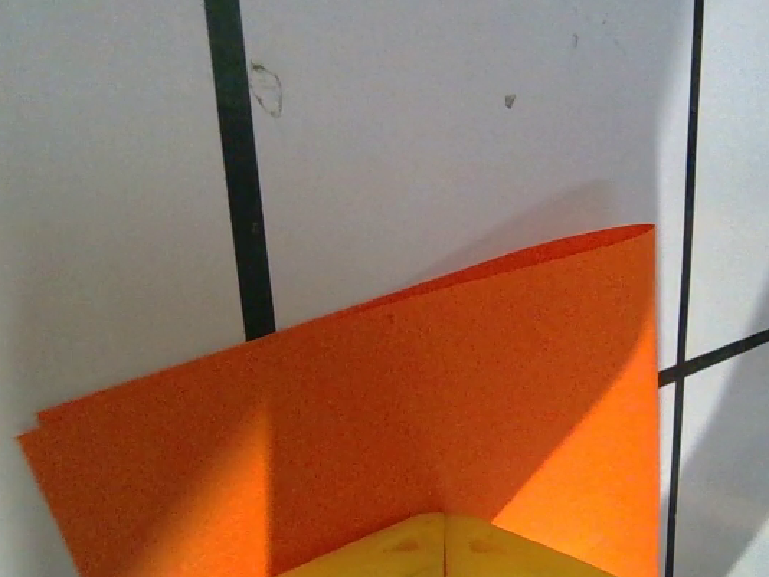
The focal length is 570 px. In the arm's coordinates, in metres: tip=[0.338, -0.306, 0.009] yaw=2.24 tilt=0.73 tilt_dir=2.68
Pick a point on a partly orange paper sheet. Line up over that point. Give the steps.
Partly orange paper sheet: at (490, 390)
Where the gripper would land: (434, 543)
Offset right in the picture: about 0.009 m
Offset up in the picture: about 0.026 m
Picture right, in the arm's axes = (cos(yaw), sin(yaw)) = (cos(2.24), sin(2.24)) = (-0.620, 0.784)
Picture up, in the arm's axes = (-sin(yaw), cos(yaw)) = (-0.784, -0.620)
Move = offset right * picture right + offset up * picture up = 0.009 * (-0.620, 0.784) + 0.026 * (-0.784, -0.620) = (-0.026, -0.009) m
Target = tip + move = (0.338, -0.306) + (-0.026, -0.009) = (0.312, -0.315) m
Length of the move = sqrt((-0.026)^2 + (-0.009)^2) = 0.028 m
Lined up to begin with (within 0.02 m)? 0.028 >= 0.02, so no
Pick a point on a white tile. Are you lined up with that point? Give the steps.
White tile: at (752, 406)
Where the gripper would land: (434, 543)
Offset right in the picture: about 0.116 m
Offset up in the picture: about 0.002 m
Picture right, in the arm's axes = (cos(yaw), sin(yaw)) = (cos(2.24), sin(2.24)) = (-0.620, 0.784)
Picture up, in the arm's axes = (-sin(yaw), cos(yaw)) = (-0.784, -0.620)
Move = offset right * picture right + offset up * picture up = 0.116 * (-0.620, 0.784) + 0.002 * (-0.784, -0.620) = (-0.073, 0.090) m
Target = tip + move = (0.338, -0.306) + (-0.073, 0.090) = (0.265, -0.216) m
Length of the move = sqrt((-0.073)^2 + 0.090^2) = 0.116 m
Lined up (within 0.02 m)? 0.116 >= 0.02, so no
